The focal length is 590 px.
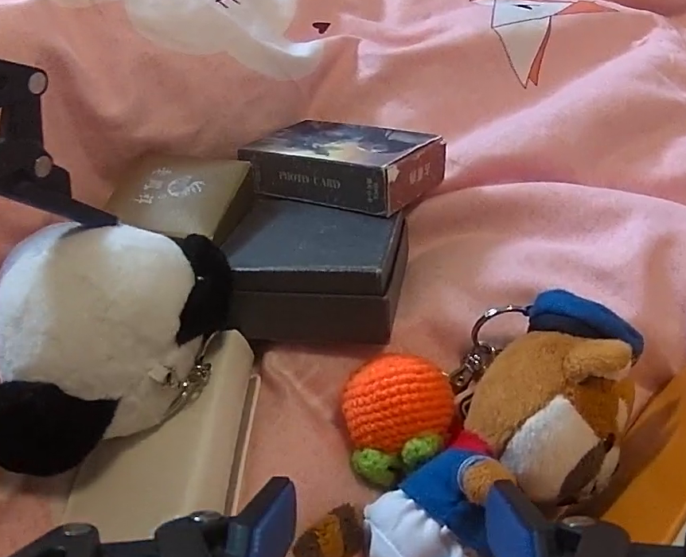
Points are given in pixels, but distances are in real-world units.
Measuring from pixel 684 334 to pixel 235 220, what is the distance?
21.6 centimetres

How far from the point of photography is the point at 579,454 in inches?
6.85

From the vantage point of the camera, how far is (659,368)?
25.2 centimetres

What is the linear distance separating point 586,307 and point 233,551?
0.156 metres

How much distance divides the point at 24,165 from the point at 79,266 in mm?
40

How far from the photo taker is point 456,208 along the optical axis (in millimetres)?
290

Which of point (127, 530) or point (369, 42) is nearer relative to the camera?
point (127, 530)

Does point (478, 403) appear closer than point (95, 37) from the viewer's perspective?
Yes

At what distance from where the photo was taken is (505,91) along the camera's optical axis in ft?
1.163

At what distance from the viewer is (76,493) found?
19.4 cm

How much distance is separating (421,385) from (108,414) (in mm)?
111

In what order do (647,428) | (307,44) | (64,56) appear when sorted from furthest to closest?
(307,44) > (64,56) > (647,428)

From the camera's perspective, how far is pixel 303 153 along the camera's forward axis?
278 millimetres

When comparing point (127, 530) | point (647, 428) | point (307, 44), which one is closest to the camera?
point (127, 530)

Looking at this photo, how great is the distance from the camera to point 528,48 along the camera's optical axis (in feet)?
1.207

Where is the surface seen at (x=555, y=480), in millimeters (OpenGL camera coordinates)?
(68, -63, -174)

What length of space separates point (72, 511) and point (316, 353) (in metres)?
0.118

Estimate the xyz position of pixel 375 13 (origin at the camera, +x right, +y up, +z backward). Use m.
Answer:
(0.020, 0.191, -0.399)

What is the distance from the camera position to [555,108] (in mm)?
330

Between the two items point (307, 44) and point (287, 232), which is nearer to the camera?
point (287, 232)

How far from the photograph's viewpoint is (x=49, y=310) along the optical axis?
177mm

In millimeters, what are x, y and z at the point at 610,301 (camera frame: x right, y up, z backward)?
(123, -8, -256)

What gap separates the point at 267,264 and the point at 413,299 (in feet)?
0.217
